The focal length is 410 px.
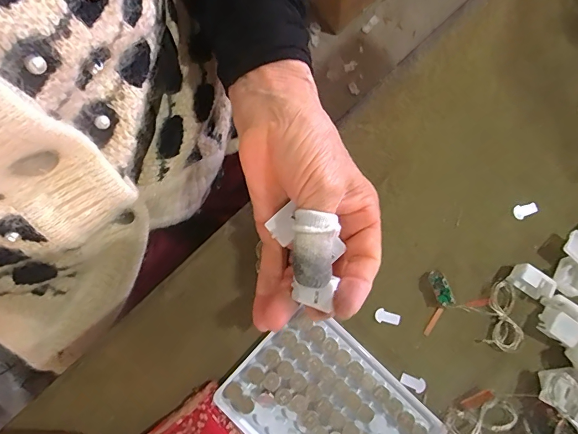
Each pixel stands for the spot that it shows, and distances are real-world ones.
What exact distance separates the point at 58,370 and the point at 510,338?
14.89 inches

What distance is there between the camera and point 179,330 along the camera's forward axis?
280 mm

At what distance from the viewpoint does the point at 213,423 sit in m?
0.265

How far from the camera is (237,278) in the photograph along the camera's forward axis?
0.944ft

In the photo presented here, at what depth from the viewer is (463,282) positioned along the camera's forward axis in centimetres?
28.9

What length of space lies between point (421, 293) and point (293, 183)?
0.131 metres

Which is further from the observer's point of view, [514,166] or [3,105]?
[514,166]

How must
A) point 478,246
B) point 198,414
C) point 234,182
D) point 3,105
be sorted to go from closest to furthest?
point 3,105, point 198,414, point 478,246, point 234,182

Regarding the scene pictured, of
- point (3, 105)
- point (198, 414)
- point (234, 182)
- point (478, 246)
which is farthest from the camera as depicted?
point (234, 182)

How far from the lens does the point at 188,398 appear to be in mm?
269

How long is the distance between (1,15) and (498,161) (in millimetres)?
301

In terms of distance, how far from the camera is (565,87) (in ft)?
0.985

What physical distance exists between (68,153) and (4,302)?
0.224 metres

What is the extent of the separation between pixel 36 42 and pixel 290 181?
0.429ft

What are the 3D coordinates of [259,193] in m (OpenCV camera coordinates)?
(-0.018, -0.014, 0.250)

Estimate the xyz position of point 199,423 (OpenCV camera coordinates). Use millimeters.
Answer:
(-58, 134, 264)

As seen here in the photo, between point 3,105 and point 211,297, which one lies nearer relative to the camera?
point 3,105

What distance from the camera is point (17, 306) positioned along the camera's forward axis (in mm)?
351

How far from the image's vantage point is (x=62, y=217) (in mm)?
219

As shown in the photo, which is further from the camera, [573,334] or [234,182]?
[234,182]

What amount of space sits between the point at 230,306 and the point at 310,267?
3.52 inches

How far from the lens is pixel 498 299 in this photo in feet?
0.931

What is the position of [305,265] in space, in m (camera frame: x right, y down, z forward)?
(0.009, 0.027, 0.222)
